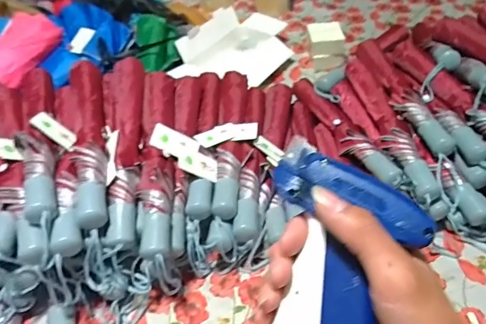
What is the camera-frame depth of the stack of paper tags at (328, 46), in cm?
97.6
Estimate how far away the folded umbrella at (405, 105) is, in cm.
76.0
